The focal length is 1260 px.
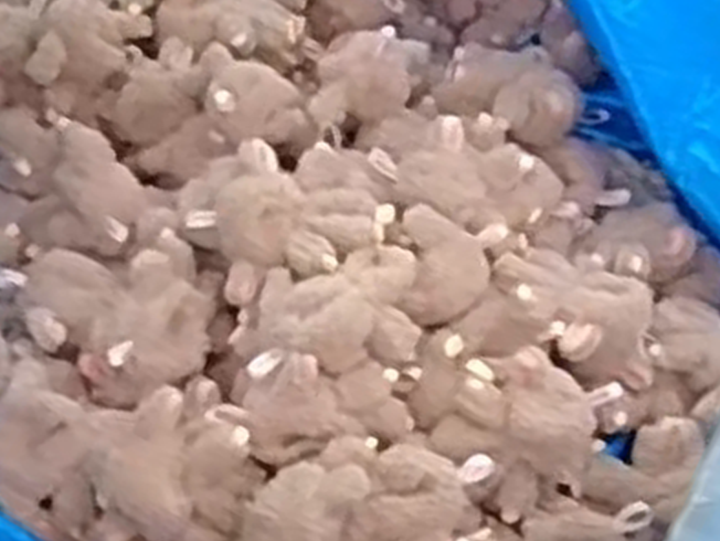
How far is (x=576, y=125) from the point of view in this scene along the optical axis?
1187 millimetres

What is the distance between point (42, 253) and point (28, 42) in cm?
19.9

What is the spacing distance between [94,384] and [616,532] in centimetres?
43.1

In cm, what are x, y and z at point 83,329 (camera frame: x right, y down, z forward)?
(-22.1, 4.8, 100.6)

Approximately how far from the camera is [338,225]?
999mm

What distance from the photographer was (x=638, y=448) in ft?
3.320

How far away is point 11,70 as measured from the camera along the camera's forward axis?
1.140 metres

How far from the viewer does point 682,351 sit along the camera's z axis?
1053mm

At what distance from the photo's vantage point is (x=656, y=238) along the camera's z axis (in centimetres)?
112.3

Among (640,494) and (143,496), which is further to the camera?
(640,494)

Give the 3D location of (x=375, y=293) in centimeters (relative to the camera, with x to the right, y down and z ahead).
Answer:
(1.2, 1.8, 96.4)

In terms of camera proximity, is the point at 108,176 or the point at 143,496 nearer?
the point at 143,496

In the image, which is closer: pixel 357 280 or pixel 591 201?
pixel 357 280

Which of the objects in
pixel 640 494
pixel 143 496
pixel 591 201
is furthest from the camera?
pixel 591 201

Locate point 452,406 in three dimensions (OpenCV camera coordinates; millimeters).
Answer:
(72, 107, 987)

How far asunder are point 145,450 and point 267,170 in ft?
0.851

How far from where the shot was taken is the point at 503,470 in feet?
3.206

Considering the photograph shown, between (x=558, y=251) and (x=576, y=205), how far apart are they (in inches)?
1.91

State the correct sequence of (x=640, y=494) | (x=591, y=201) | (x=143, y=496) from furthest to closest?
(x=591, y=201), (x=640, y=494), (x=143, y=496)

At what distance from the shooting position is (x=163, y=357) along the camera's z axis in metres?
0.975

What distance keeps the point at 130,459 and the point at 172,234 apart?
216mm

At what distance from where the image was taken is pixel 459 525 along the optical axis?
37.58 inches

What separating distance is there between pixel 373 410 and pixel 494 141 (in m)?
0.260
